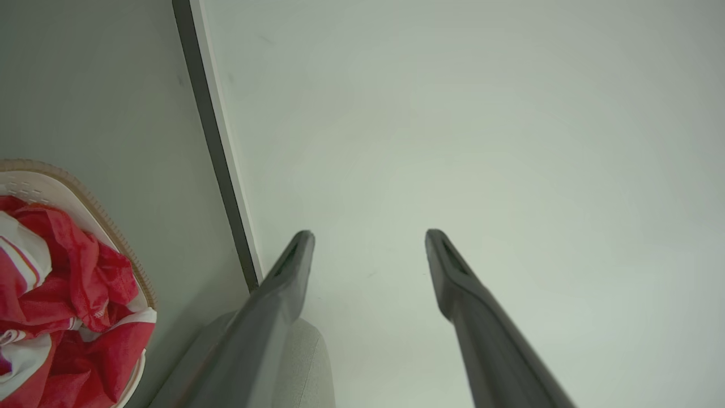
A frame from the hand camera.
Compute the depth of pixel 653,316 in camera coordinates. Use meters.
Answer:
About 0.820 m
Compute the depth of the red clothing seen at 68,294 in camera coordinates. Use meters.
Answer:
About 0.303 m
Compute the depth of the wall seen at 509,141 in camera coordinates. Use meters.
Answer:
About 0.629 m
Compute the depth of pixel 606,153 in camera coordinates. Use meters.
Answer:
About 0.614 m
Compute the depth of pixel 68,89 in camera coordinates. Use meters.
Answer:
About 0.386 m
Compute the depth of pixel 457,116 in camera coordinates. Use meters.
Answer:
About 0.615 m
